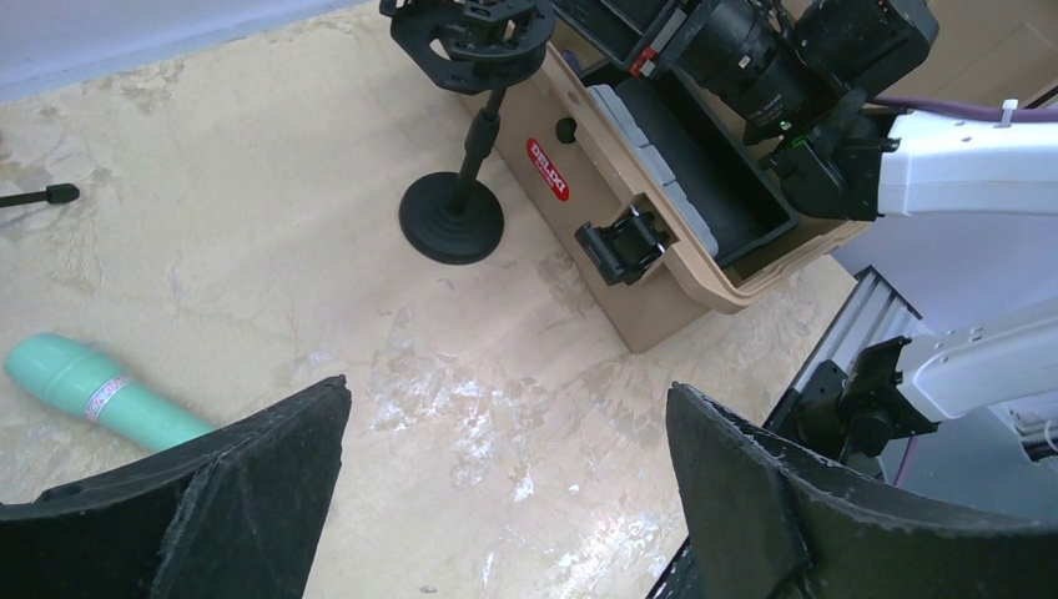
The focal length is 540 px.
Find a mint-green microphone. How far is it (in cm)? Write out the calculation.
Location: (67, 374)
Edge pixels: (95, 422), (121, 370)
Size in pixels = √((121 − 95)² + (422 − 370)²) = 58 px
Physical size ≈ 3.8 cm
Depth = focal length × physical size / size in pixels = 540 × 3.8 / 58 = 35.4 cm
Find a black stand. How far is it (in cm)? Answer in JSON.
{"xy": [449, 206], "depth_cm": 55.0}
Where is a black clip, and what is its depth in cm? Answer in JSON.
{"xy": [623, 246], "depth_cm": 45.4}
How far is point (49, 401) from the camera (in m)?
0.363
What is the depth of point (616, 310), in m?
0.555
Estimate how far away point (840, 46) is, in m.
0.333
